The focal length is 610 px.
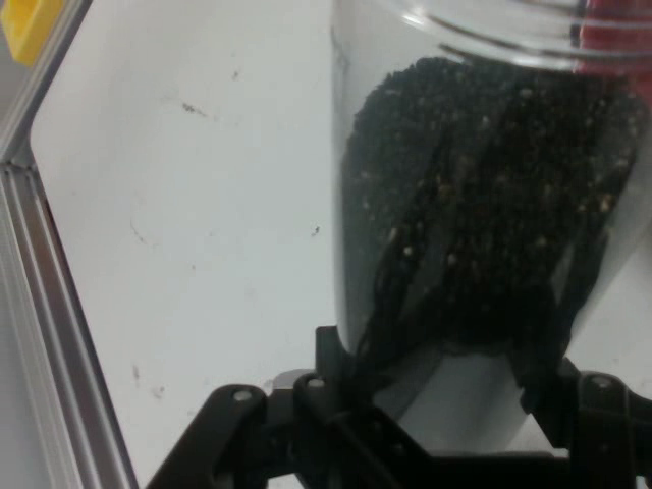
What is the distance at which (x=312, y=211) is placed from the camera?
392 mm

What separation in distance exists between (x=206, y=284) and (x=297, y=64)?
17.2 centimetres

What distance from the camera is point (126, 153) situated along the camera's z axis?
0.574 metres

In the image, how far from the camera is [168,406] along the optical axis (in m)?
0.461

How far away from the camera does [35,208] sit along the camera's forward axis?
818 millimetres

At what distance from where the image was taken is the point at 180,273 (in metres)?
0.481

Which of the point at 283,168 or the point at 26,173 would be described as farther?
the point at 26,173

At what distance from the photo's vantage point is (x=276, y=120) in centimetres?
43.4

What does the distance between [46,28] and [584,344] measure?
2.648 ft

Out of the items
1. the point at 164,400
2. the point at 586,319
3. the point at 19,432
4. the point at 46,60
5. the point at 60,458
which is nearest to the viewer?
the point at 586,319

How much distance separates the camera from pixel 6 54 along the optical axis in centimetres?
96.4

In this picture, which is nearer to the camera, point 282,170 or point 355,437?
point 355,437

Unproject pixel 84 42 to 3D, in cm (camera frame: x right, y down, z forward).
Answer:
(-26.4, -22.0, 67.7)

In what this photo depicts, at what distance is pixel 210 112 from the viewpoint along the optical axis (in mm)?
492

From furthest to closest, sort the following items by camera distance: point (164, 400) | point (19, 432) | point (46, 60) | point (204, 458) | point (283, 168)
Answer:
point (46, 60) > point (19, 432) > point (164, 400) > point (283, 168) > point (204, 458)

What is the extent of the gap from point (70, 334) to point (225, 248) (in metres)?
0.280

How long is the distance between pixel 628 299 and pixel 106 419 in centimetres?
43.0

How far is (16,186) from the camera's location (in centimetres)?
84.7

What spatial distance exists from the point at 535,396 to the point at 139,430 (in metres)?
0.401

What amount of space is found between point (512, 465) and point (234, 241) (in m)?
0.353

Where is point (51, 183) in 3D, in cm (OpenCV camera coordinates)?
(-29.8, -6.5, 67.4)

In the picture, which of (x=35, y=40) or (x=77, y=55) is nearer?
(x=77, y=55)

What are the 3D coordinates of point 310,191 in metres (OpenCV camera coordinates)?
(-0.011, -0.034, 0.397)
